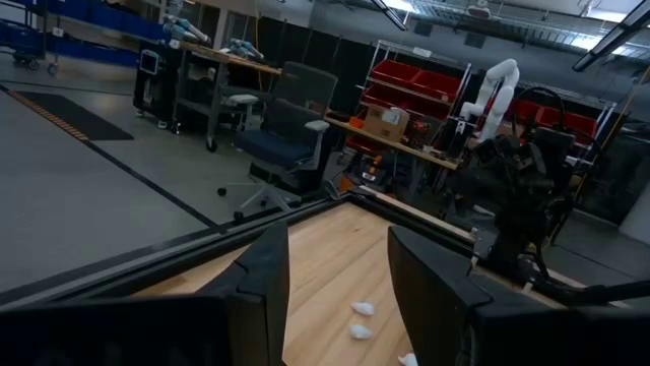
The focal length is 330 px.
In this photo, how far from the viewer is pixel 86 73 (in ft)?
16.61

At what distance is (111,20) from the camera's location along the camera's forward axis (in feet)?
13.05

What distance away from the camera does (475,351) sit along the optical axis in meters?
0.06

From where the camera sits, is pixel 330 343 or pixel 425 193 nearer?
pixel 330 343

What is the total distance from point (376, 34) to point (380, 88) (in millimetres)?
1303

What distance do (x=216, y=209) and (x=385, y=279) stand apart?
219.8cm

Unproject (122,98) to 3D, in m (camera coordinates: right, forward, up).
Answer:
(-3.108, 4.953, 1.334)

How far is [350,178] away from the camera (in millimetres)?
2804

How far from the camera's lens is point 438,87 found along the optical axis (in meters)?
4.11

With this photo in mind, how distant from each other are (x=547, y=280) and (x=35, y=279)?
1892 mm

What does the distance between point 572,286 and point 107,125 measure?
419.8 centimetres

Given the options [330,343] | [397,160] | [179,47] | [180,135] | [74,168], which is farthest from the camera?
[180,135]

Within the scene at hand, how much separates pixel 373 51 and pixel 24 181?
4084mm

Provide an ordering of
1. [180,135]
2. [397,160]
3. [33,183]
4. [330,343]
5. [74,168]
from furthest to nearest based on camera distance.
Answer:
[180,135], [397,160], [74,168], [33,183], [330,343]

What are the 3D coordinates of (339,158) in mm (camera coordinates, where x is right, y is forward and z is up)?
(150, 3939, 334)

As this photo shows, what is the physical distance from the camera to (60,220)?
72.33 inches

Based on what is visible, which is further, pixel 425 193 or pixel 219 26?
pixel 219 26

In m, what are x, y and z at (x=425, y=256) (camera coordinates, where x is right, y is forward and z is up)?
(0.025, 0.083, -0.018)

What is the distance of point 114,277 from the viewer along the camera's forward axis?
32.7cm

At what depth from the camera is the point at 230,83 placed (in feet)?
13.53

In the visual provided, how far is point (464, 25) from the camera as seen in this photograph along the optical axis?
15.734ft

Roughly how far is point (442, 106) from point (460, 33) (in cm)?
161.7
